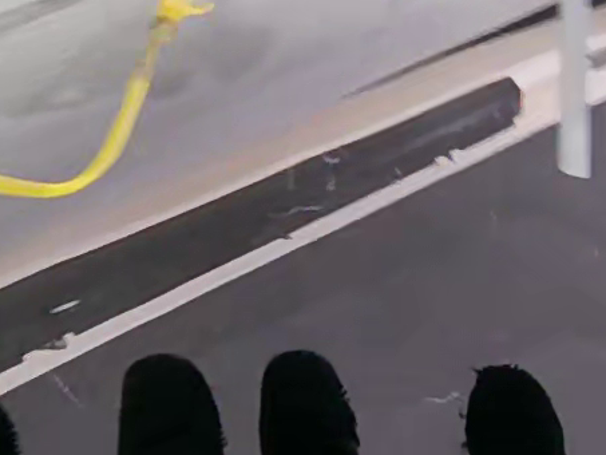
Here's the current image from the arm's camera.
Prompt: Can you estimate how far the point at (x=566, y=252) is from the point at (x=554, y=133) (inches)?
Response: 5.0

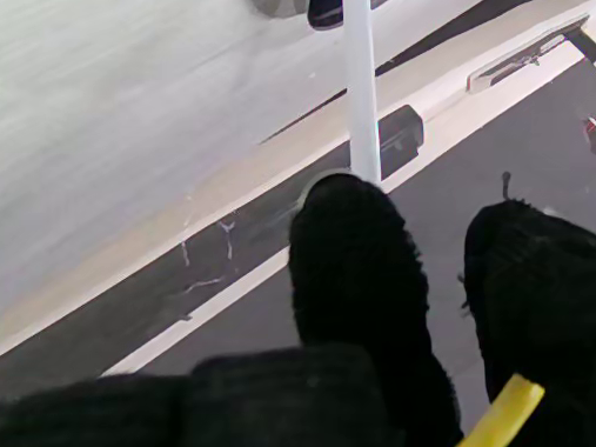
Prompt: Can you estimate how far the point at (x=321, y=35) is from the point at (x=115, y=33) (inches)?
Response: 7.1

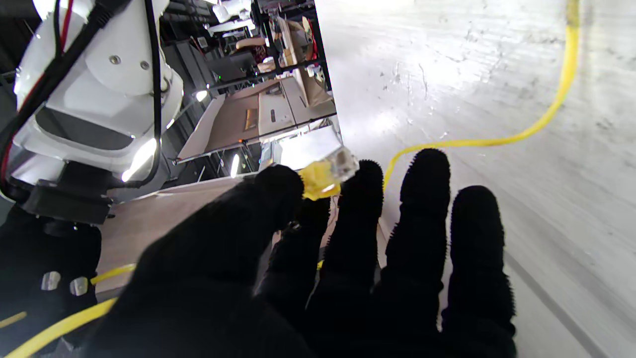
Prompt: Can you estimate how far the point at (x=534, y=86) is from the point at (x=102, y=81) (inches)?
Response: 11.8

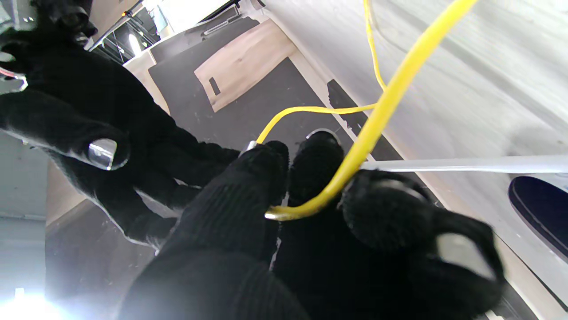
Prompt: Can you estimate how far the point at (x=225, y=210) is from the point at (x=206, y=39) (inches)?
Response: 42.2

